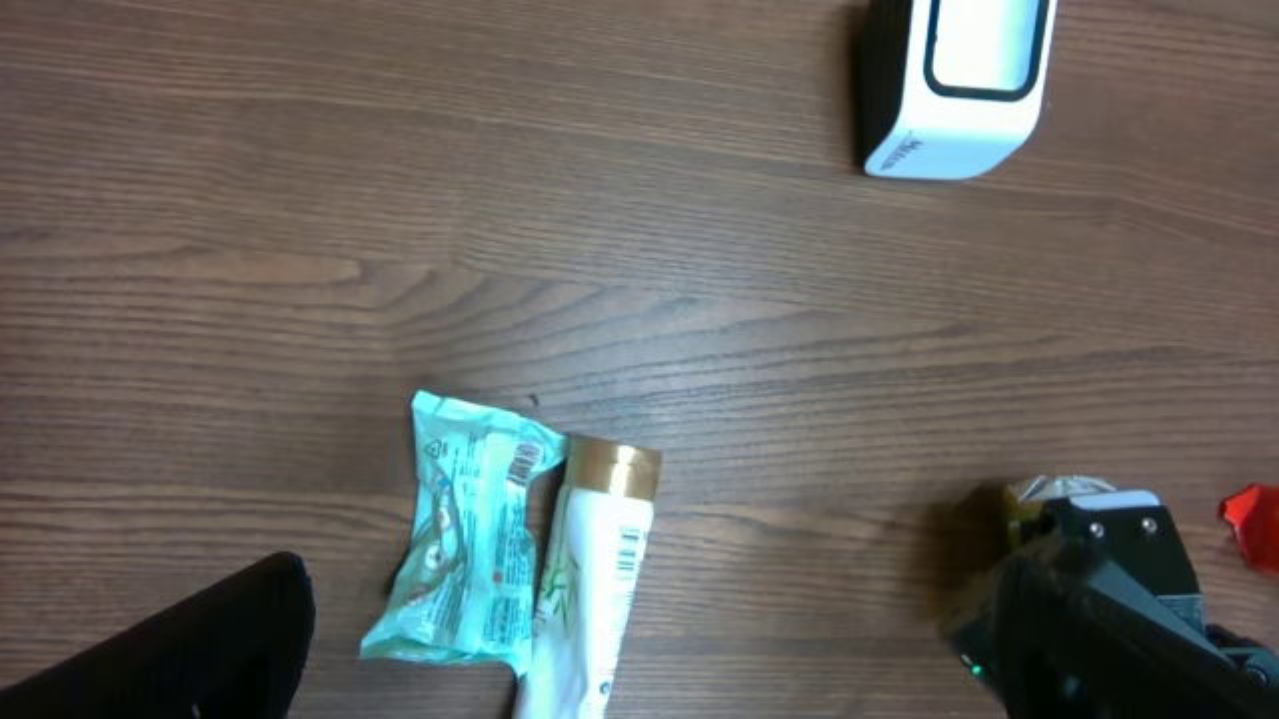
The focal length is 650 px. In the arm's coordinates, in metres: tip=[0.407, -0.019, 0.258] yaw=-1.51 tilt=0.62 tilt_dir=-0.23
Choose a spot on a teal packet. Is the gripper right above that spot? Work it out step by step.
Teal packet: pixel (454, 620)
Going straight down, the gripper lands at: (539, 488)
Offset right in the picture ≈ -0.039 m
Offset up in the picture ≈ -0.060 m
Picture right, in the arm's axes = (cos(yaw), sin(yaw)) = (cos(-1.51), sin(-1.51)) = (0.061, -0.998)
Picture up, in the arm's axes = (-sin(yaw), cos(yaw)) = (0.998, 0.061)
Move = offset right × picture right + offset up × picture up = -0.039 × (0.061, -0.998) + (-0.060) × (0.998, 0.061) = (-0.062, 0.035) m
New position = tip + move = (0.407, -0.019) + (-0.062, 0.035) = (0.345, 0.016) m
Length of the move = √((-0.062)² + 0.035²) = 0.071 m
Lined up (within 0.02 m)? 0.071 ≥ 0.02, so no
